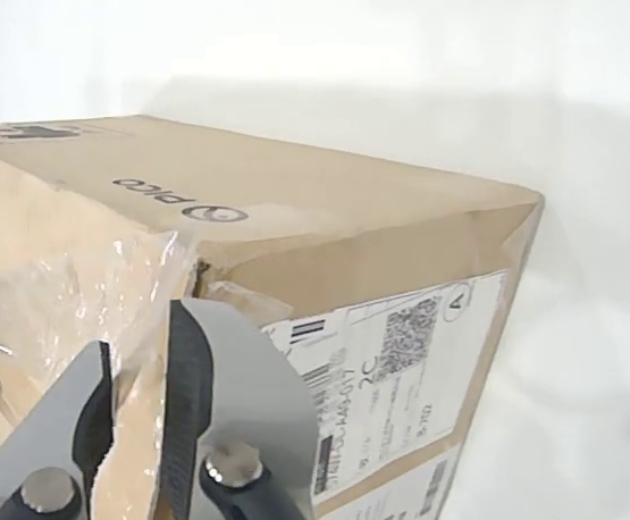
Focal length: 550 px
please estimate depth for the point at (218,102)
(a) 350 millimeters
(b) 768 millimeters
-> (a) 350 millimeters
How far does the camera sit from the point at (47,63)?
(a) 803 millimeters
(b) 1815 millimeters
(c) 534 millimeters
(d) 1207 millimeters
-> (c) 534 millimeters
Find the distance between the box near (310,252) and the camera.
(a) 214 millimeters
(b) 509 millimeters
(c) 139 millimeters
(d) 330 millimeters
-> (c) 139 millimeters
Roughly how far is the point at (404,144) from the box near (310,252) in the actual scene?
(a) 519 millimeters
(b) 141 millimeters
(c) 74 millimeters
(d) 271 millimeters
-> (b) 141 millimeters
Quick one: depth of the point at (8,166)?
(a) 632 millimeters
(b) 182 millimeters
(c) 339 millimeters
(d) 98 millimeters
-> (b) 182 millimeters
